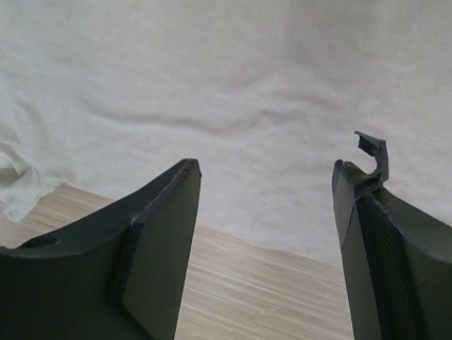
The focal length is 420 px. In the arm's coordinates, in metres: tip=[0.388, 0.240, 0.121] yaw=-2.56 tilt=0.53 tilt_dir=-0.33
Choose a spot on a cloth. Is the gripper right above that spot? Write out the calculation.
Cloth: pixel (116, 39)
Spot straight below the gripper: (328, 75)
Error right in the image ≈ -0.143 m
Error up in the image ≈ 0.007 m
Image right, in the arm's axes = (cos(yaw), sin(yaw)) = (cos(-2.56), sin(-2.56)) = (-0.836, -0.549)
Image up, in the arm's axes = (-sin(yaw), cos(yaw)) = (0.549, -0.836)
Move = error right × image right + error up × image up = -0.143 × (-0.836, -0.549) + 0.007 × (0.549, -0.836) = (0.123, 0.073) m
Goal = tip + move = (0.388, 0.240) + (0.123, 0.073) = (0.511, 0.313) m
Length of the move = √(0.123² + 0.073²) = 0.143 m
Lined up (within 0.02 m)? 0.143 ≥ 0.02, so no
